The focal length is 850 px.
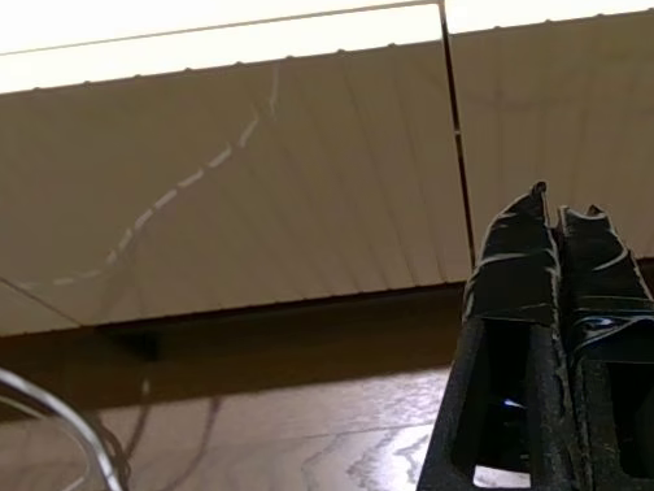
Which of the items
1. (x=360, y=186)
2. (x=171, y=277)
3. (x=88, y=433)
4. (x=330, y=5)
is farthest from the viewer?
(x=88, y=433)

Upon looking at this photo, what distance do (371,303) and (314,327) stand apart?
0.073 metres

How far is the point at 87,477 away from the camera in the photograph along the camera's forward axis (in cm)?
104.6

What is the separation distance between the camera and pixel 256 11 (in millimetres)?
428

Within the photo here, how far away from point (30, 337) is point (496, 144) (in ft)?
2.548

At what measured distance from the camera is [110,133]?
1.590ft

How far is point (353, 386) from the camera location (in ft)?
3.167

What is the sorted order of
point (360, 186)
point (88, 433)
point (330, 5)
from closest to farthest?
1. point (330, 5)
2. point (360, 186)
3. point (88, 433)

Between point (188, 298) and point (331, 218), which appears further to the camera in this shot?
point (188, 298)

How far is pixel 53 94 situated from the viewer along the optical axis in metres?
0.447

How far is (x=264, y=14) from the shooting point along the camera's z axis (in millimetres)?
427

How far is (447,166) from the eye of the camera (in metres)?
0.540

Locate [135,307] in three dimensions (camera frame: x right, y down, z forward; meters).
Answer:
(-0.167, 0.056, 0.791)

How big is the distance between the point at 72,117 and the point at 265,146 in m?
0.103

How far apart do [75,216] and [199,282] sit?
0.535 ft

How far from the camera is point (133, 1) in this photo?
445 mm

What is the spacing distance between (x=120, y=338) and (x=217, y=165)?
1.963ft

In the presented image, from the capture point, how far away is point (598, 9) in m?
0.390

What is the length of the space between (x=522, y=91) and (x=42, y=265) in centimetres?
39.8

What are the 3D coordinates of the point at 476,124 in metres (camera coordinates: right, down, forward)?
(0.088, -0.071, 0.489)

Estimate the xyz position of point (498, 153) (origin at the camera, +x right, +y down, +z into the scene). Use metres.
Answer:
(0.109, -0.058, 0.527)

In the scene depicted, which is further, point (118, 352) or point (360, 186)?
point (118, 352)

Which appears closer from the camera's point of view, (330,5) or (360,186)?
(330,5)
